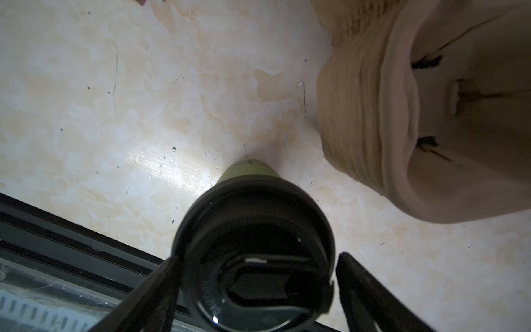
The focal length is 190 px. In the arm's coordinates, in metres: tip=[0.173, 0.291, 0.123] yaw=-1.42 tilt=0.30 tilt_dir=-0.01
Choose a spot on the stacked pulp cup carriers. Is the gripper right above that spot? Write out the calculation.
Stacked pulp cup carriers: at (359, 115)
Spot straight below the gripper: (250, 187)
Error right in the picture ≈ 0.053 m
Error up in the picture ≈ 0.069 m
Picture right, in the arm's axes = (cos(yaw), sin(yaw)) = (cos(-1.42), sin(-1.42)) = (0.150, -0.989)
Picture up, in the arm's axes = (-sin(yaw), cos(yaw)) = (0.989, 0.150)
Move = error right · picture right + error up · picture up = 0.053 · (0.150, -0.989) + 0.069 · (0.989, 0.150) = (0.076, -0.042) m
New position = tip + move = (0.173, 0.291) + (0.076, -0.042) = (0.249, 0.249) m
Distance to move = √(0.076² + (-0.042)²) = 0.087 m
Lined up (within 0.02 m)? 0.087 ≥ 0.02, so no
